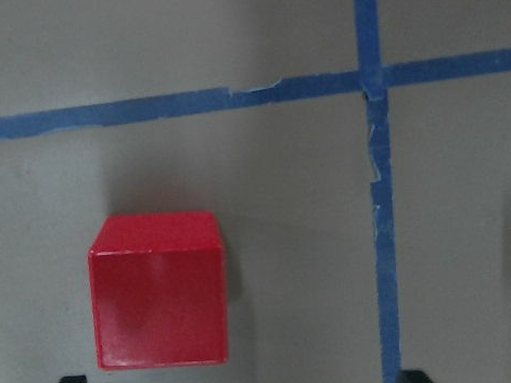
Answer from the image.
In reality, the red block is 48 millimeters wide.
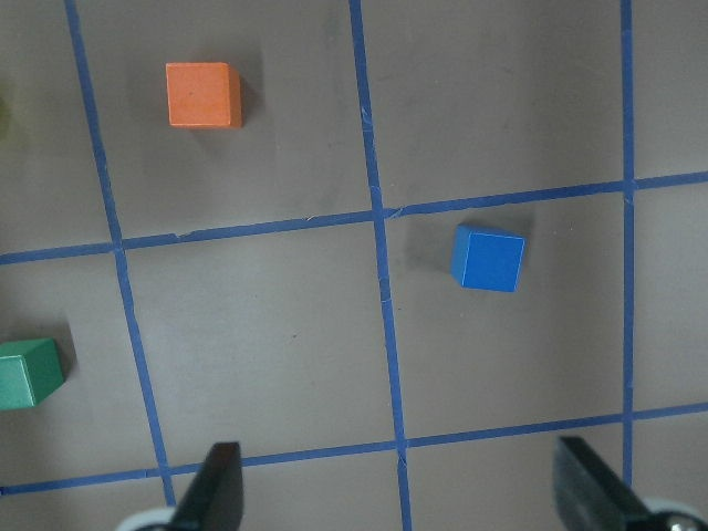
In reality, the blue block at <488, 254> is 64 millimeters wide.
